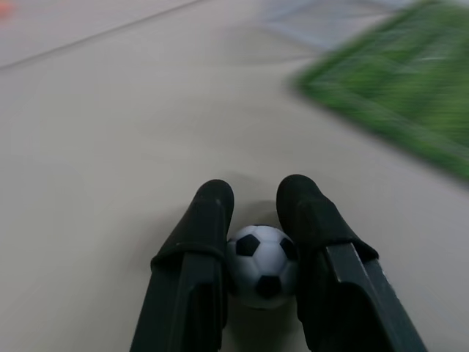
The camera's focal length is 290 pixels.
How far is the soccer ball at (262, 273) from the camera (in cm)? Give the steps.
Actual size ≈ 2.1 cm
Endpoints: (262, 225), (262, 308)
Size in pixels = 308 - 225 = 83 px
Depth = focal length · actual size / size in pixels = 290 · 2.1 / 83 = 7.3 cm
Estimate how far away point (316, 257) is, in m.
0.062
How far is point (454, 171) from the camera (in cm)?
11.7
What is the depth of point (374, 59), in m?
0.177
